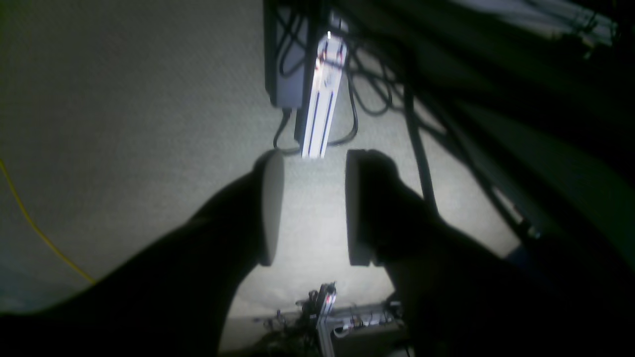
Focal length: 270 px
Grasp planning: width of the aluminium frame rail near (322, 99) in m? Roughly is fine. Approximately 0.06 m
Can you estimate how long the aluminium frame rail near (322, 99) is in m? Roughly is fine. Approximately 0.28 m
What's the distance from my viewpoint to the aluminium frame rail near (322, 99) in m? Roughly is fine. Approximately 0.58 m
